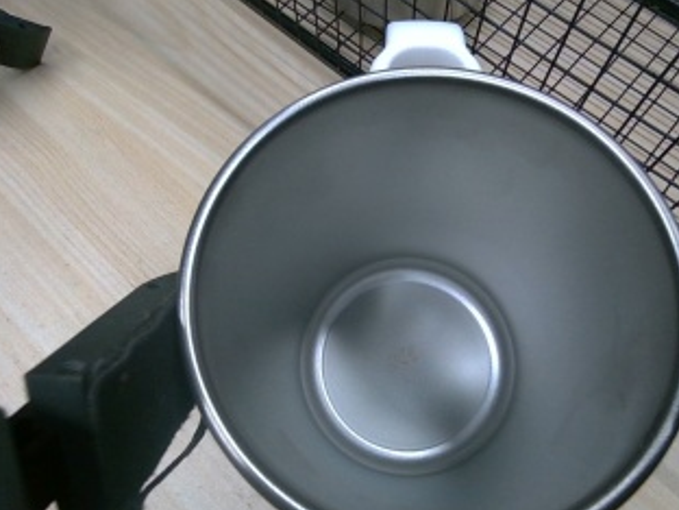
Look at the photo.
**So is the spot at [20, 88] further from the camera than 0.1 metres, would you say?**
Yes

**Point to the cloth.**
This photo doesn't show any cloth.

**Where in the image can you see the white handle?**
[425, 49]

